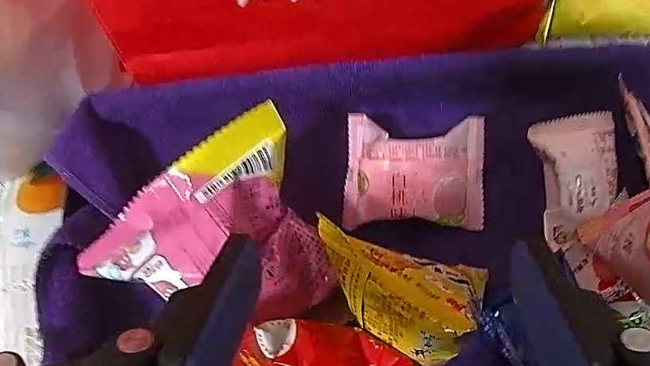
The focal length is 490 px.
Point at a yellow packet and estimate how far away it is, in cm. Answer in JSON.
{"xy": [404, 290], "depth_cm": 15.0}
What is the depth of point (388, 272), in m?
0.156
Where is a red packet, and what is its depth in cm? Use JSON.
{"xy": [324, 362], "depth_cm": 14.8}
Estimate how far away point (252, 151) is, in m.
0.183
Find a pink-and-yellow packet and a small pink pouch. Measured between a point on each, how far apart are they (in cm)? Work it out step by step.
Pink-and-yellow packet: pixel (205, 210), depth ≈ 16.4 cm
Small pink pouch: pixel (416, 175), depth ≈ 22.3 cm
Difference across the image ≈ 7.8 cm
Depth difference = 22.3 - 16.4 = 5.9 cm
Total distance = √(difference across the image² + depth difference²) = √(7.8² + 5.9²) = 9.8 cm
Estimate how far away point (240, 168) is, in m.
0.177
